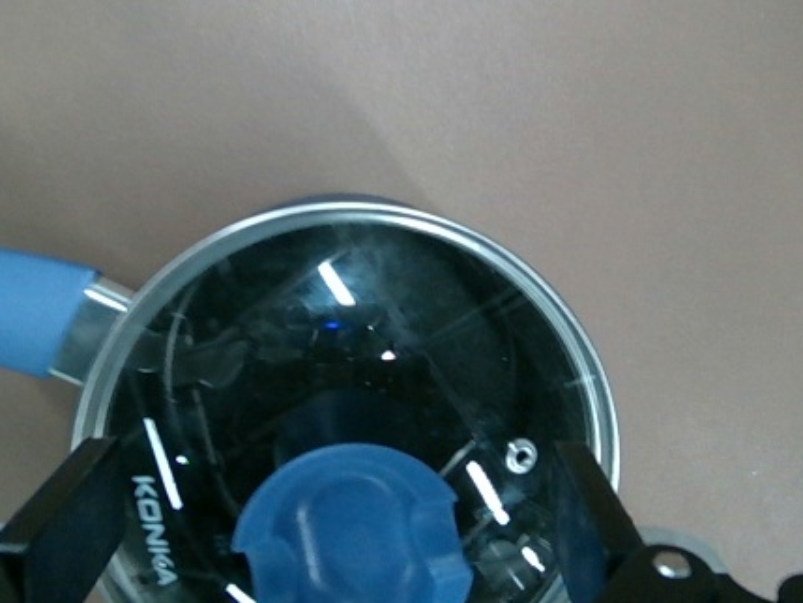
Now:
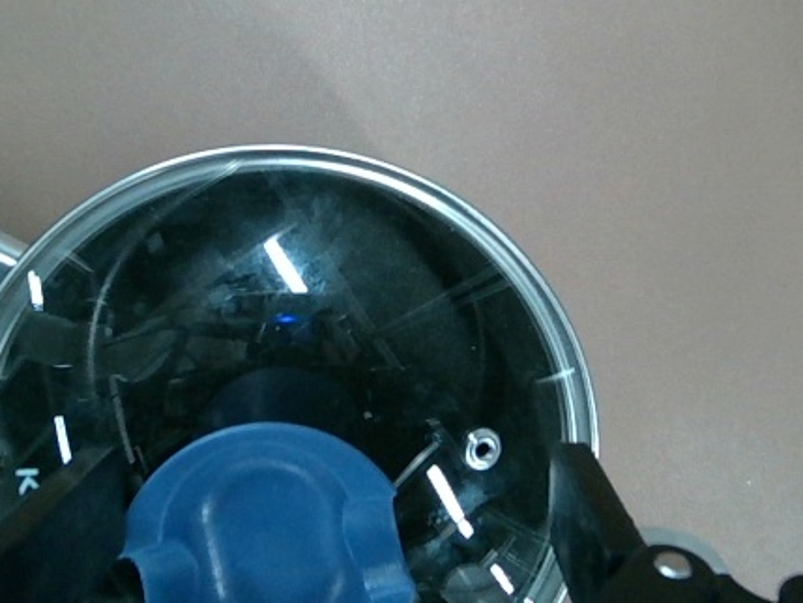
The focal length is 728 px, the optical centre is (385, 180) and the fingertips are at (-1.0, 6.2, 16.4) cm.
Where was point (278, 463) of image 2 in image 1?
[360, 474]
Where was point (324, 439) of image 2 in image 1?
[399, 456]
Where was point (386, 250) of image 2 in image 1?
[434, 284]
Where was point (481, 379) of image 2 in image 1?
[514, 392]
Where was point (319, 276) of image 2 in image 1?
[368, 295]
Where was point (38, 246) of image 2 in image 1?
[142, 293]
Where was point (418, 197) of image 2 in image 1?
[462, 242]
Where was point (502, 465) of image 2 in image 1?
[537, 468]
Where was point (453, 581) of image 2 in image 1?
[486, 554]
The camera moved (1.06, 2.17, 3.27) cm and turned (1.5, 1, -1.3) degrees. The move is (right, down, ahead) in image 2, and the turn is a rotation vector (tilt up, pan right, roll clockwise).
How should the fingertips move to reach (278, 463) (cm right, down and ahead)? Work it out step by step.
Same point in image 1: (360, 474)
Lens distortion: small
Corrected for the turn = (360, 474) rotated by (-1.5, -1, 1.3) degrees = (340, 496)
Disparity in x = 340 - 278 = 62 px
Pixels from centre = 340 - 385 = -45 px
Depth = (focal length × move right - pixels from centre × move ahead) / disparity = (728 × 1.06 - (-45) × 3.27) / 62 = (771.68 - (-147.15)) / 62 = 918.83 / 62 = 14.8 cm
Right of the camera = (x - centre x) × depth / focal length = (278 - 385) × 14.8 / 728 = -2.2 cm
Down from the camera = (y - centre y) × depth / focal length = (463 - 180) × 14.8 / 728 = 5.8 cm
From the fingertips = (right, down, depth) - fingertips = (-2.2, 5.8, 14.8) - (-1.0, 6.2, 16.4) = (-1.2, -0.4, -1.6) cm
Between the fingers? yes
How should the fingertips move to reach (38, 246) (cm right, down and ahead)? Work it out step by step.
Same point in image 1: (142, 293)
Lens distortion: small
Corrected for the turn = (142, 293) rotated by (-1.5, -1, 1.3) degrees = (124, 308)
Disparity in x = 124 - 38 = 86 px
Pixels from centre = 124 - 385 = -261 px
Depth = (focal length × move right - pixels from centre × move ahead) / disparity = (728 × 1.06 - (-261) × 3.27) / 86 = (771.68 - (-853.47)) / 86 = 1625.15 / 86 = 18.9 cm
Right of the camera = (x - centre x) × depth / focal length = (38 - 385) × 18.9 / 728 = -9.0 cm
Down from the camera = (y - centre y) × depth / focal length = (246 - 180) × 18.9 / 728 = 1.7 cm
From the fingertips = (right, down, depth) - fingertips = (-9.0, 1.7, 18.9) - (-1.0, 6.2, 16.4) = (-8.0, -4.5, 2.5) cm
Between the fingers? no
